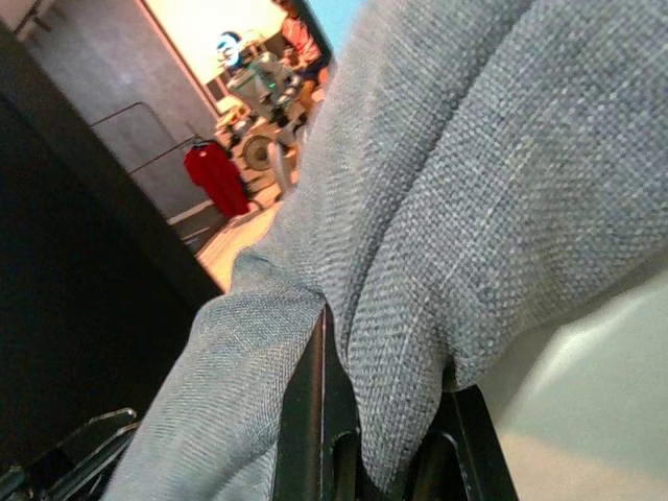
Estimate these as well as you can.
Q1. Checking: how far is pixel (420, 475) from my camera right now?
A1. 0.065 m

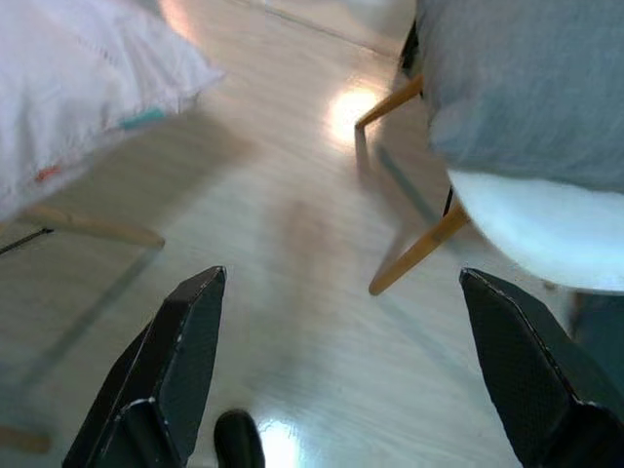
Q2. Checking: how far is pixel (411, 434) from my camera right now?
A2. 0.645 m

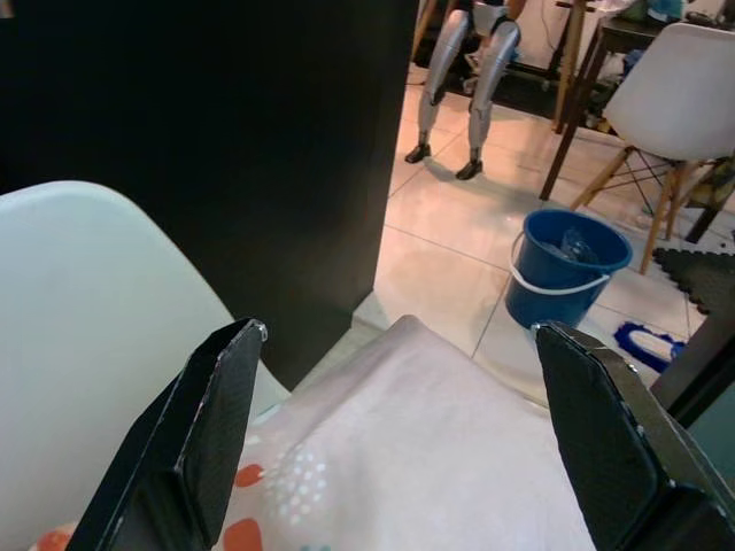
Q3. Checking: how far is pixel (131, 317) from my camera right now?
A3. 0.365 m

